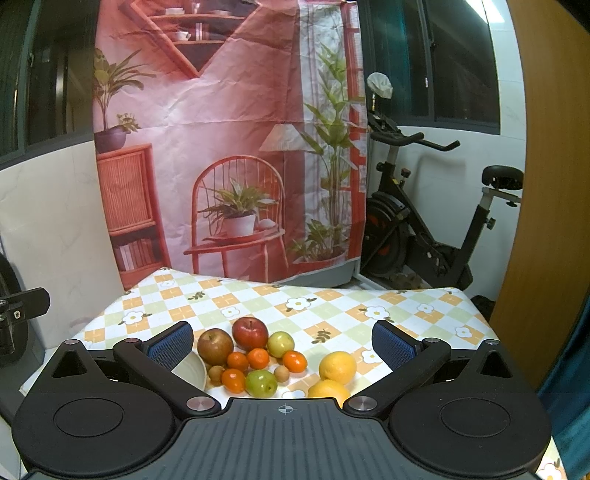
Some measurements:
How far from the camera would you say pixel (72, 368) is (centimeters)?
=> Estimated at 7.3 centimeters.
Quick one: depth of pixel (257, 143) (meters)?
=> The depth is 1.103 meters.
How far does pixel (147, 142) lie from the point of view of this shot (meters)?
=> Looks like 0.875 meters.
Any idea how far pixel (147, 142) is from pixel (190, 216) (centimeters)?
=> I'd say 34.8 centimeters.
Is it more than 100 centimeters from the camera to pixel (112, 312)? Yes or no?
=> no
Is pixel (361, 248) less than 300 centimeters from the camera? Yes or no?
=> yes
